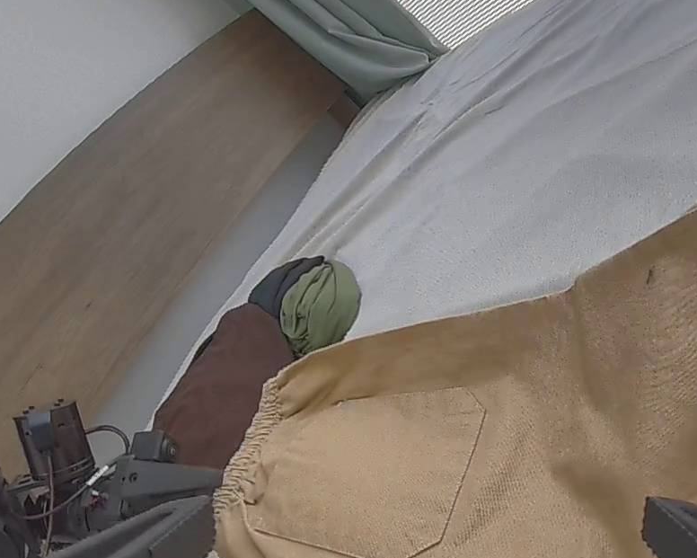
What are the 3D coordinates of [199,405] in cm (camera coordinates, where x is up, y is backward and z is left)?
(-15.1, -55.0, 18.1)

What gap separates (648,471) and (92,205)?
109.6cm

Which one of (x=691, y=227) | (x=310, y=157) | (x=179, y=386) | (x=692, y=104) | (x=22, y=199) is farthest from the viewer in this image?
(x=310, y=157)

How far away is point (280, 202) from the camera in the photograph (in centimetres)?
124.0

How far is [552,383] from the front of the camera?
9.65 inches

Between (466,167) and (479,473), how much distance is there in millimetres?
401

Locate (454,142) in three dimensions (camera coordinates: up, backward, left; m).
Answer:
(0.194, -0.633, -0.148)

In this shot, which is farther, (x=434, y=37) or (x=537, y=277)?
(x=434, y=37)

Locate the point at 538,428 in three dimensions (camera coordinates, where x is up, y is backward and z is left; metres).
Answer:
(-0.084, -0.238, -0.104)

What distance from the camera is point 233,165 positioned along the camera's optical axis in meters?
1.186

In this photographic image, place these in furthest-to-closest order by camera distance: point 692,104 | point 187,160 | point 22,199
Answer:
point 187,160 > point 22,199 > point 692,104

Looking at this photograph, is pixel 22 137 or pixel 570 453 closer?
pixel 570 453

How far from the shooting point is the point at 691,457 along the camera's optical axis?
0.155m

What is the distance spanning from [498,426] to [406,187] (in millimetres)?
456

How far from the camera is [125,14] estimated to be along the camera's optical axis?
1133 mm

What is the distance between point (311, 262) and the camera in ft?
2.124

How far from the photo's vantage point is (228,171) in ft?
3.862

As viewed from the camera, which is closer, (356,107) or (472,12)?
(472,12)

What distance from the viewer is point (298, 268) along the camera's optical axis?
0.646m

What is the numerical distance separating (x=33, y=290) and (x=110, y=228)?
210 millimetres

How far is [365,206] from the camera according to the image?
0.696 m

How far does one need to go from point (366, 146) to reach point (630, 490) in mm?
951

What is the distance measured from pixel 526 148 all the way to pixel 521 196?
8.8cm
